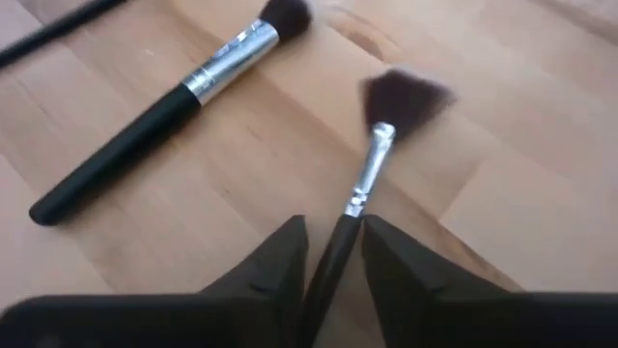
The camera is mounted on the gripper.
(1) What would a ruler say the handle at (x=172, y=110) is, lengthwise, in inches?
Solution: 2.2 in
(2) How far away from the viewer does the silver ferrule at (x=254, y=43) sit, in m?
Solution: 0.104 m
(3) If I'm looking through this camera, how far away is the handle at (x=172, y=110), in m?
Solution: 0.096 m
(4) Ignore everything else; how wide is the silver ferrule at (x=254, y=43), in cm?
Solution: 1.1 cm
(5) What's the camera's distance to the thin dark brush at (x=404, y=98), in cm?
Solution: 10.3 cm
